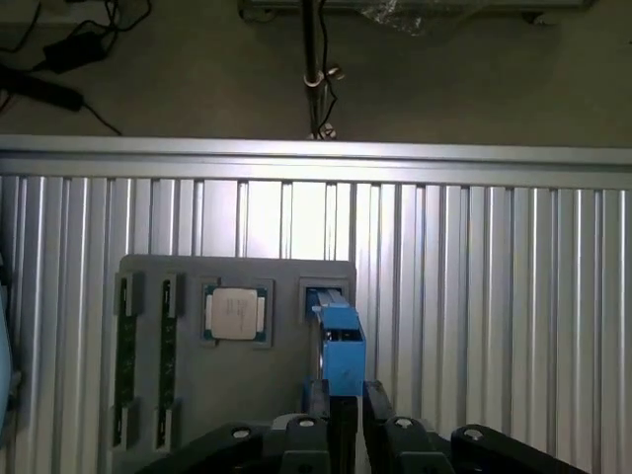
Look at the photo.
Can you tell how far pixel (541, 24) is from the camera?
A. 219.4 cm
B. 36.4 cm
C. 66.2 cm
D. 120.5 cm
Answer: D
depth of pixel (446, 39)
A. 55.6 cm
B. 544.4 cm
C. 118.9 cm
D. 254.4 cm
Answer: C
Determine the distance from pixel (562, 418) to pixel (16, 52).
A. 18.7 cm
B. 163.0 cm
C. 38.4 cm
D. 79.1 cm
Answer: B
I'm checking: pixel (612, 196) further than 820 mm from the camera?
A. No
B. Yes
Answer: A
